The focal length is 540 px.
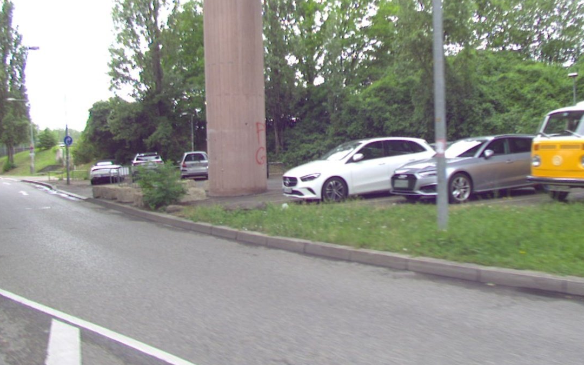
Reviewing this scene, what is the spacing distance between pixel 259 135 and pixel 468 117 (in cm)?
1629

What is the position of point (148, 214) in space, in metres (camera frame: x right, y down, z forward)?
(-3.91, 0.84, 14.90)

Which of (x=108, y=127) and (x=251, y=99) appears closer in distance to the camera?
(x=251, y=99)

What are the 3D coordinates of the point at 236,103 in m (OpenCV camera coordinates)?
(-1.81, -2.51, 17.43)

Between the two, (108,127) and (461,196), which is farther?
(108,127)

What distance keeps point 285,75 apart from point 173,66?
15.0m

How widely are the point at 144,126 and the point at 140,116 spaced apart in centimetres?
144

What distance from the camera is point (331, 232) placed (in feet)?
31.2

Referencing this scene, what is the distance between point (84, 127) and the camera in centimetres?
4765

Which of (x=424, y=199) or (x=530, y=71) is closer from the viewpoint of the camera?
(x=424, y=199)

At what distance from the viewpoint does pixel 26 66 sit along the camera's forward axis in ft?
235

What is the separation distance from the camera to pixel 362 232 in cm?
906

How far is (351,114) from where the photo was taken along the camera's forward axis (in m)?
33.0

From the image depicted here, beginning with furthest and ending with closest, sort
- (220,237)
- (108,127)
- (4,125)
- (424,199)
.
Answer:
1. (4,125)
2. (108,127)
3. (424,199)
4. (220,237)

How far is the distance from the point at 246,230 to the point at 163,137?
103 ft

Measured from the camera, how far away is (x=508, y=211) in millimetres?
9141

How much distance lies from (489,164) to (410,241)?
470cm

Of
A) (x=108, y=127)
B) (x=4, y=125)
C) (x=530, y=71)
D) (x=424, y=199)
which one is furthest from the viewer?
(x=4, y=125)

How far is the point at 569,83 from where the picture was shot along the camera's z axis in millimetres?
30252

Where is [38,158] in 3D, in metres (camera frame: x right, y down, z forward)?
(-33.28, -3.14, 71.69)

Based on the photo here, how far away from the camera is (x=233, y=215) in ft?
39.2

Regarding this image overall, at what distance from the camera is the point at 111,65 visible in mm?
40875

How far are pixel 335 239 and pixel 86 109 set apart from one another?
41.4 m
